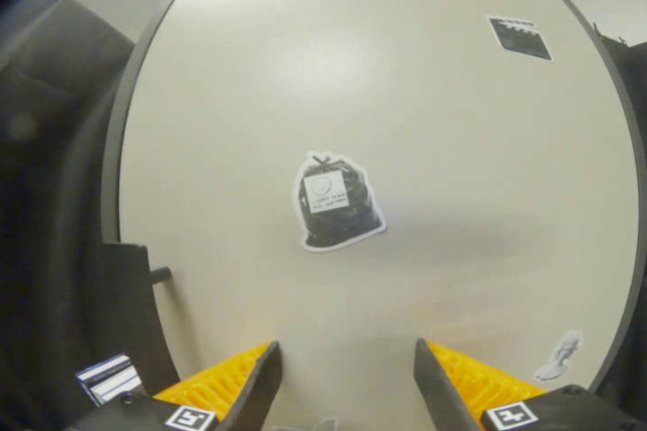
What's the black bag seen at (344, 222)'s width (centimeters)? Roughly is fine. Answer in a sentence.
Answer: The breadth of the black bag seen at (344, 222) is about 3cm.
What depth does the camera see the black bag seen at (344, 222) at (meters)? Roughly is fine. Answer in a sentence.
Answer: From the lens, the black bag seen at (344, 222) is about 0.14m away.
